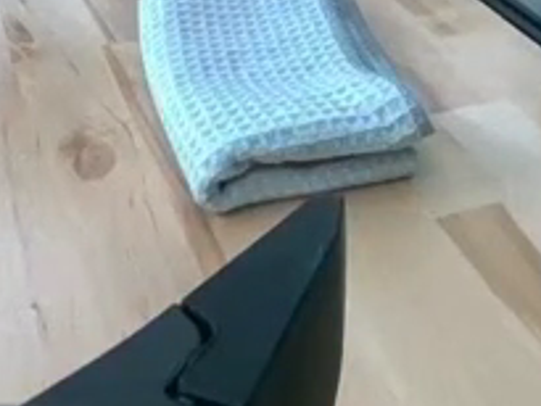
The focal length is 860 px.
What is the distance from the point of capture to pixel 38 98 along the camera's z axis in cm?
43.7

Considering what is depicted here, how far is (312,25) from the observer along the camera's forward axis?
0.447 meters

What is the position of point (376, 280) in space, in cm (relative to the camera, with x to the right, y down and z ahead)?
(4.2, 3.0, 33.5)

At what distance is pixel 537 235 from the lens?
1.168 ft

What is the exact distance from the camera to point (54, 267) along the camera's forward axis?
0.340 meters

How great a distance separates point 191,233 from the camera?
35.6 cm

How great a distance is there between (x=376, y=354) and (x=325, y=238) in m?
0.223

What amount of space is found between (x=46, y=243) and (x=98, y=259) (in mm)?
23

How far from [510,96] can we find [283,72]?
4.93 inches

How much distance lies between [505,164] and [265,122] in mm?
119

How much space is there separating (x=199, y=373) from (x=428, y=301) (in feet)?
0.884

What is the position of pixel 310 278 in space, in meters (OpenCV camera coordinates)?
(0.004, 0.007, 0.082)

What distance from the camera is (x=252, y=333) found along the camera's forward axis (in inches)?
2.83

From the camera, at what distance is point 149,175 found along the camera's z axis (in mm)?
386

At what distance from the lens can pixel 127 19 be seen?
19.98 inches

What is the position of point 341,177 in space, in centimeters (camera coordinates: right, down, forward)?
(3.2, -1.1, 37.3)

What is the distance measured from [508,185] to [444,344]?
10.2 cm

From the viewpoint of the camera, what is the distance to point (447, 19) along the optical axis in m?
0.511
